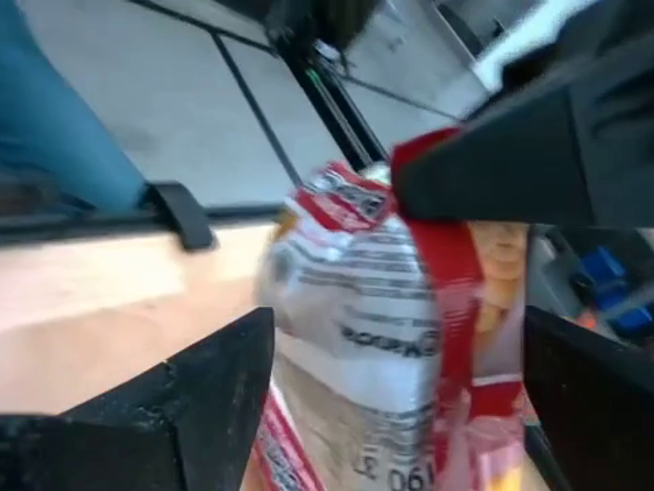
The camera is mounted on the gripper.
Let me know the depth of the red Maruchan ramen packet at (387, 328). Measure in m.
0.09
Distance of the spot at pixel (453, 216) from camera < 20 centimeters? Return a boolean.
True
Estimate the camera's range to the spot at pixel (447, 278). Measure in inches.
4
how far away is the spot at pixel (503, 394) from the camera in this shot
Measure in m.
0.10
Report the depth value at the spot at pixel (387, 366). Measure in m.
0.09
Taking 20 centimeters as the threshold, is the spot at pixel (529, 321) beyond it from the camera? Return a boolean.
False
